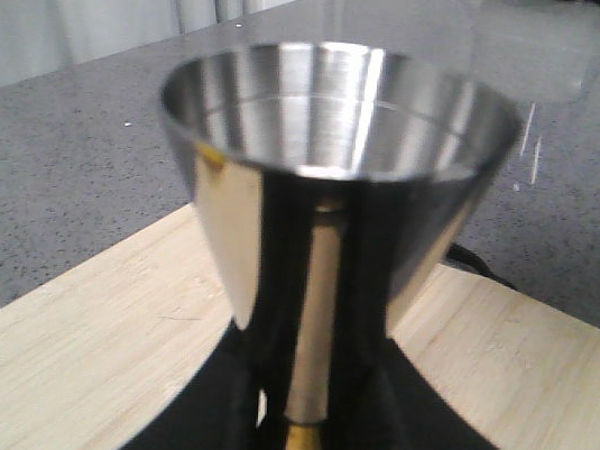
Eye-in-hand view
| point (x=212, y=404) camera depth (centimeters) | 8 |
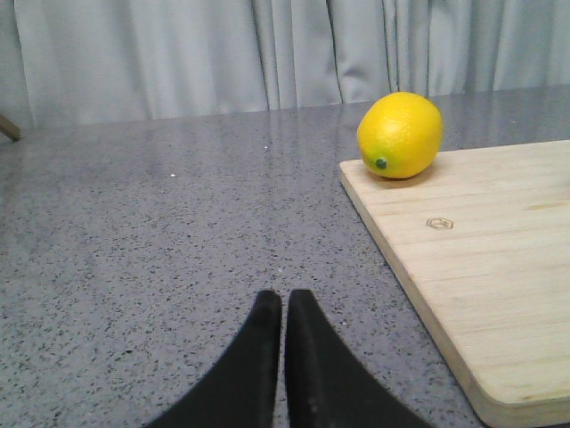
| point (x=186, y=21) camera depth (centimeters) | 67 |
